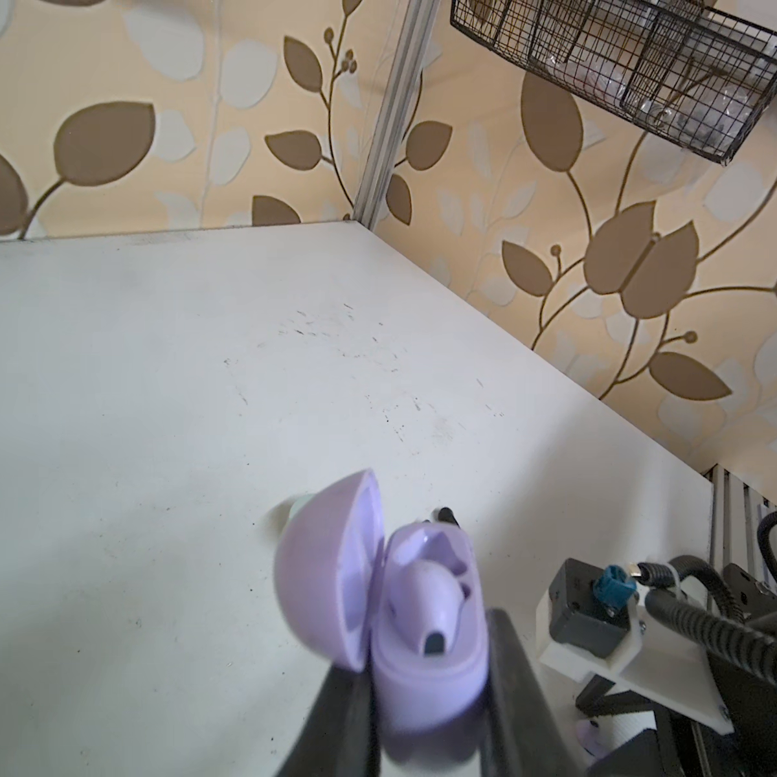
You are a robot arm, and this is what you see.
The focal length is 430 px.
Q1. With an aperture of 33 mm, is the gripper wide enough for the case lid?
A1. Yes

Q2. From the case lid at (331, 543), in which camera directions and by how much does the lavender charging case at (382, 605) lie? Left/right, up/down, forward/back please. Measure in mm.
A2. right: 9, down: 10, back: 1

